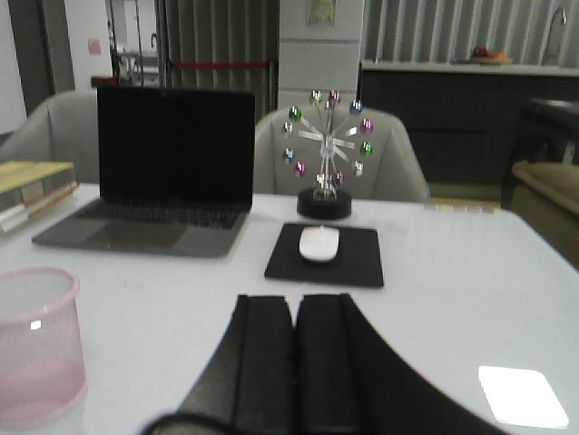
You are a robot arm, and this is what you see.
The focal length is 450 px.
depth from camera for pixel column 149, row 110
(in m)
approx. 0.817 m
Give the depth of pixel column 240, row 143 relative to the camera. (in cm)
approx. 81.5 cm
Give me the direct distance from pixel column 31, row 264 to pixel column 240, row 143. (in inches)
approx. 15.2 in
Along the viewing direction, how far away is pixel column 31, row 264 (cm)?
approx. 62.5 cm
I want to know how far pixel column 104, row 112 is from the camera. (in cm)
approx. 82.7 cm
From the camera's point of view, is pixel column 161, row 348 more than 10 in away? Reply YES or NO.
YES
